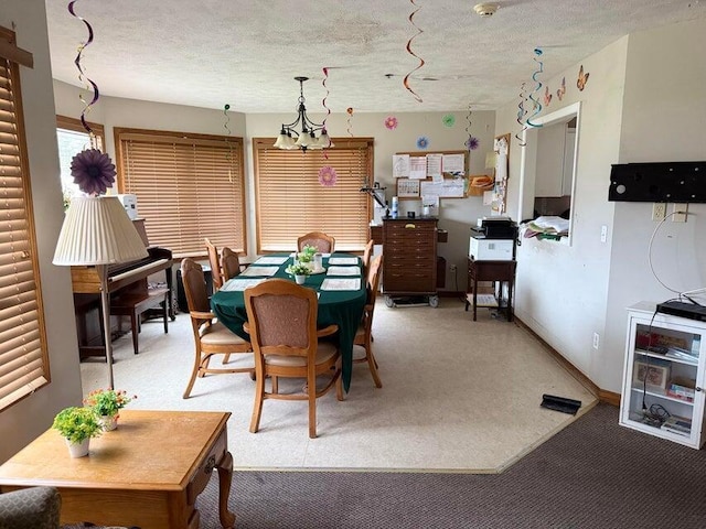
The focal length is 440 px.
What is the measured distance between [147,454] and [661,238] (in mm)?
3047

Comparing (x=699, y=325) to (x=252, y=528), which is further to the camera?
(x=699, y=325)

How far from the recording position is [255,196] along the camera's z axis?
232 inches

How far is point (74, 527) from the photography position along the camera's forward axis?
1942 mm

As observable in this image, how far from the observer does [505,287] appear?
5262 millimetres

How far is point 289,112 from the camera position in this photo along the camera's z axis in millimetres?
5660

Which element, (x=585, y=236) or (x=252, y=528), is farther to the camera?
(x=585, y=236)

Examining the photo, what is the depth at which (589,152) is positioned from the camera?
10.6ft

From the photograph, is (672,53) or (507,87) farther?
(507,87)

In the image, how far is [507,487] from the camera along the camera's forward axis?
2.18 metres

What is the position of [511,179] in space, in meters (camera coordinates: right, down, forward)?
(1.77, -0.96, 4.96)

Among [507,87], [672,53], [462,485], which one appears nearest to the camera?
[462,485]

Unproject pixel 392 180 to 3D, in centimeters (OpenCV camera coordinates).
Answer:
(51, -111, 581)

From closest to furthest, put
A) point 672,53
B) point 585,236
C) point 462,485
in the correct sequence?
point 462,485, point 672,53, point 585,236

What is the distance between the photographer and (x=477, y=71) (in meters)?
3.66

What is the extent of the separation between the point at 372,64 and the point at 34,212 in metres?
2.56

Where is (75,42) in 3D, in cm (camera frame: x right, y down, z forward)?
(-182, -146, 290)

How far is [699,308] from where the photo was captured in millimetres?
2482

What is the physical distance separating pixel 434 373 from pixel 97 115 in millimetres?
4243

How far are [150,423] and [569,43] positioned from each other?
3277 mm

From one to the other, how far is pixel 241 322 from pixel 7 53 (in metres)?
1.76

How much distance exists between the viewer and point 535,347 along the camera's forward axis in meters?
4.11

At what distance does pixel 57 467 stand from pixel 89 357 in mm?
2868
